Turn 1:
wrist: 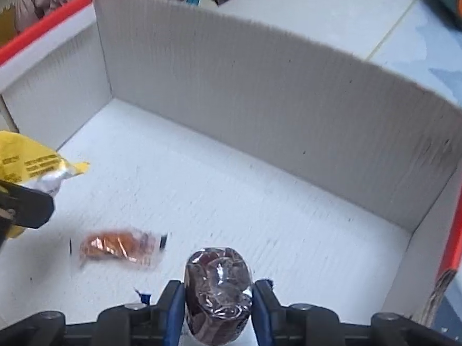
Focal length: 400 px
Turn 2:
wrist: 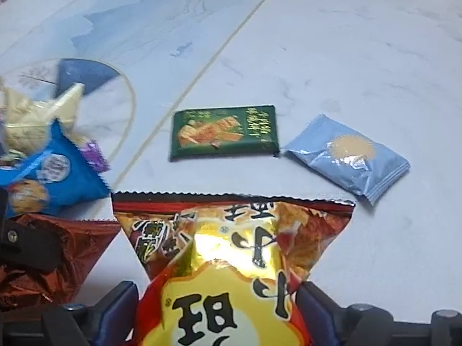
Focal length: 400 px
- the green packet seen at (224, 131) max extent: 8.4 centimetres.
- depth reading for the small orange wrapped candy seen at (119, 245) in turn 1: 24.2 centimetres.
